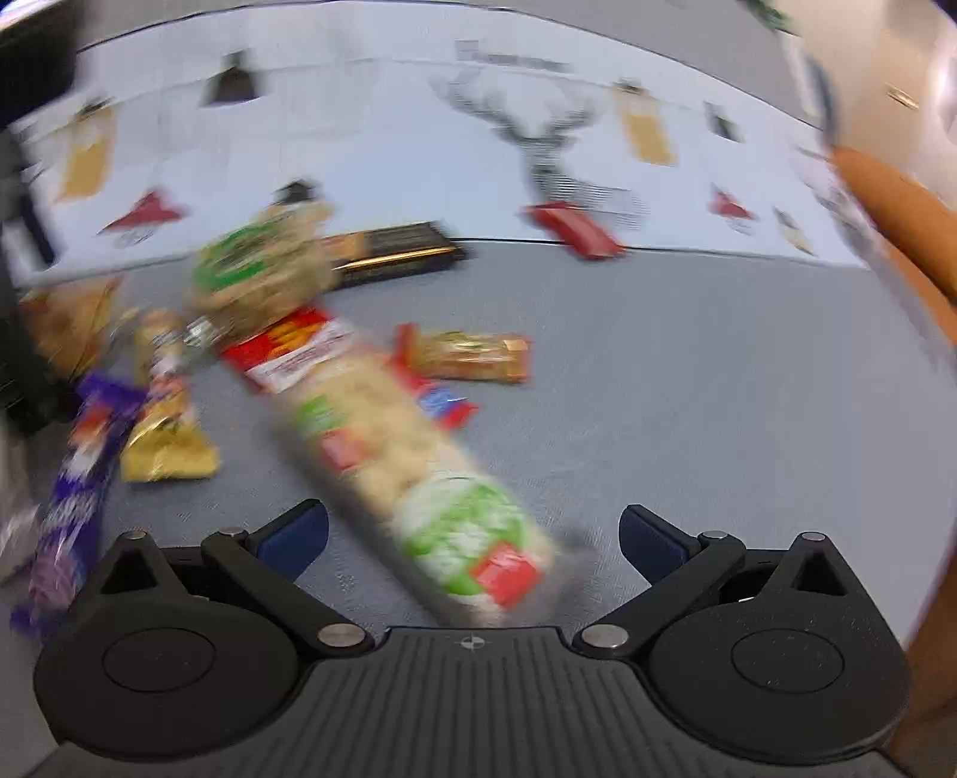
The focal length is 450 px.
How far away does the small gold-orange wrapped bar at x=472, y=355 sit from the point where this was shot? about 21 cm
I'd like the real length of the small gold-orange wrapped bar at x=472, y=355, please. about 7 cm
